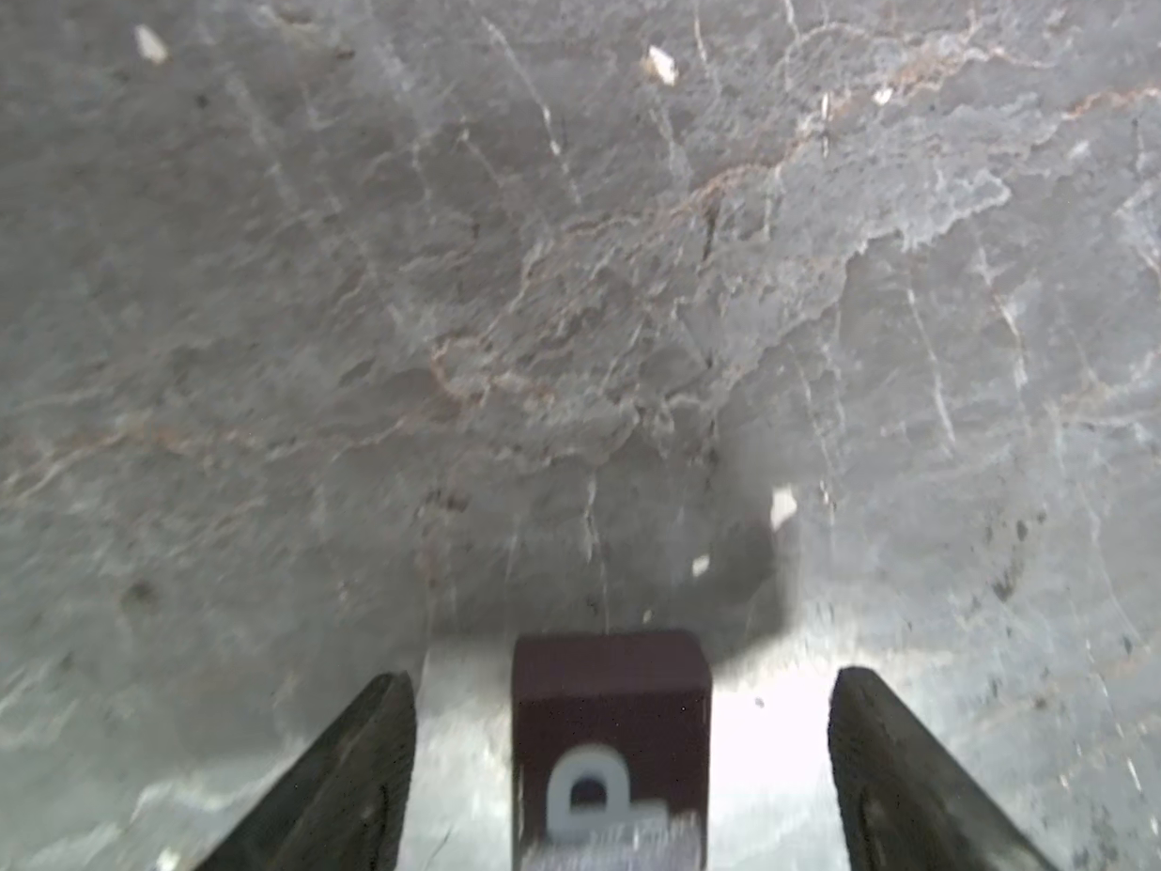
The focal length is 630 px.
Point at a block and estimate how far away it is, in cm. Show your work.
Pixel: (609, 695)
Edges: (512, 762), (709, 760)
Apparent size = √((709 − 512)² + (762 − 760)²) = 197 px
True size ≈ 2.8 cm
Depth = focal length × true size / apparent size = 630 × 2.8 / 197 = 9.0 cm
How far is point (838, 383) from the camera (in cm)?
10.4
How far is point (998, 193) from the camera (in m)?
0.104
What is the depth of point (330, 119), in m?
0.091
